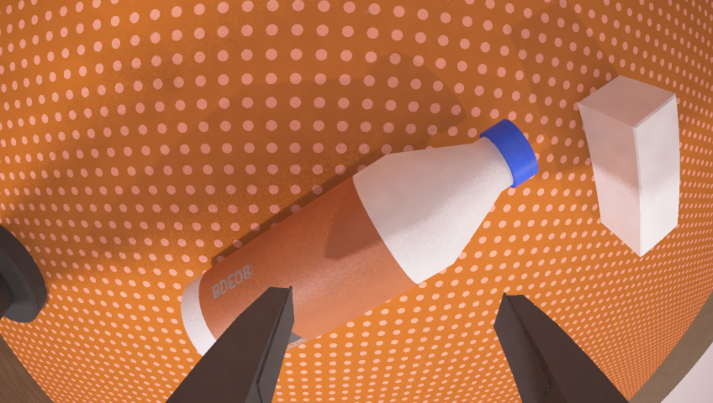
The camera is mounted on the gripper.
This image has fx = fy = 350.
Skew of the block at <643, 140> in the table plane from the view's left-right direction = 58 deg
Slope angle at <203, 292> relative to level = 71 deg
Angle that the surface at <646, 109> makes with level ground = 90 deg
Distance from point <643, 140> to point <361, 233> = 15 centimetres
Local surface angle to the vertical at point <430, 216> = 57 deg
